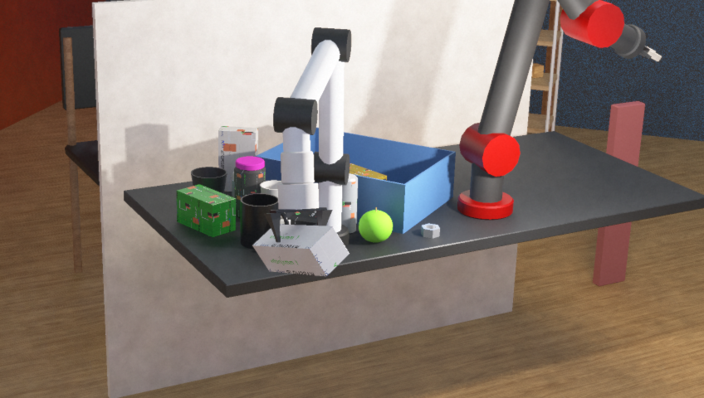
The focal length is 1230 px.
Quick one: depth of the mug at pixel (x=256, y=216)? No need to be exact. About 269 cm.
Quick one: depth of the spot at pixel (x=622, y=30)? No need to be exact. About 285 cm.
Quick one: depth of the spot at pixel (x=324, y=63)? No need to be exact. About 249 cm.
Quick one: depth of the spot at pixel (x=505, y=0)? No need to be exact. About 362 cm.
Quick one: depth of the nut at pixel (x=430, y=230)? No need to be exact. About 281 cm.
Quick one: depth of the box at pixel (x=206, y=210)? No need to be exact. About 277 cm.
